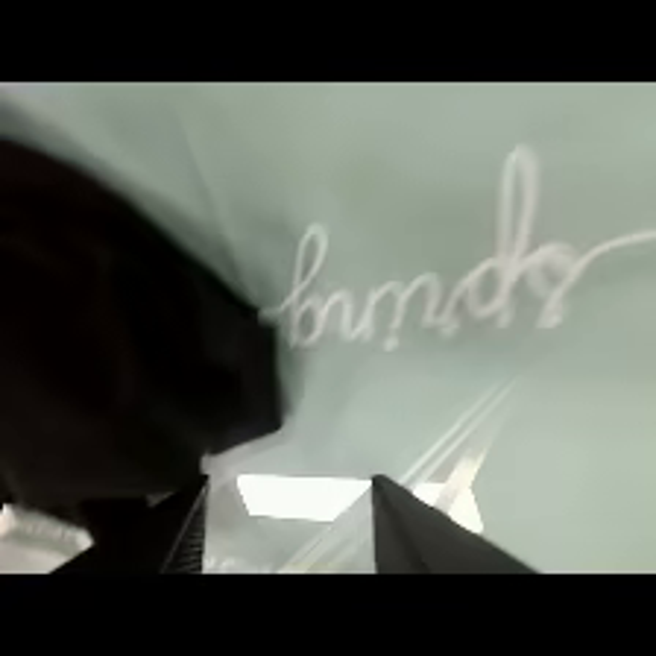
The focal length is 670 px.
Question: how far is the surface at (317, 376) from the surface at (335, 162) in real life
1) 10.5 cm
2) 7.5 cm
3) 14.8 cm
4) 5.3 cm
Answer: 2) 7.5 cm

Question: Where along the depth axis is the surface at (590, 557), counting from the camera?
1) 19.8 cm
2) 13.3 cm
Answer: 1) 19.8 cm

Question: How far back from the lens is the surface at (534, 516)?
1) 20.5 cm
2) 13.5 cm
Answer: 1) 20.5 cm

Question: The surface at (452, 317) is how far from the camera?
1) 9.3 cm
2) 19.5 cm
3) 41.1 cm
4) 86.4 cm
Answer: 2) 19.5 cm

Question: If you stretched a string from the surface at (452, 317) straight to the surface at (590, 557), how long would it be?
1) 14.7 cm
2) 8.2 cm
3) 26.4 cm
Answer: 2) 8.2 cm

